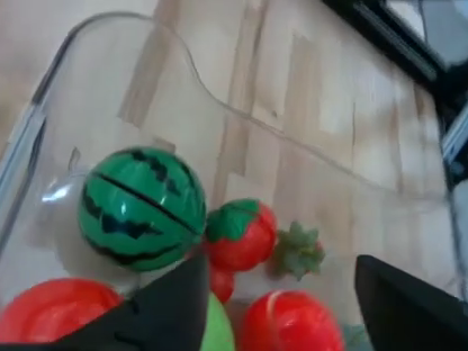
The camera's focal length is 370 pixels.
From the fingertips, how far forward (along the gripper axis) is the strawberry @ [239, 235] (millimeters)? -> approx. 93 millimeters
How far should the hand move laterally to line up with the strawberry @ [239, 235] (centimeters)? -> 1.7 centimeters left
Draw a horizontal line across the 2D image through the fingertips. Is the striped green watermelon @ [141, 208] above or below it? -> above
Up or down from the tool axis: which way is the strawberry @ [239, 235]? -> down
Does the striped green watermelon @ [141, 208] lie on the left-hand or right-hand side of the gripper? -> left
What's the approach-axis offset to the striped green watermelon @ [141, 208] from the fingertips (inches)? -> approx. 2.1 inches
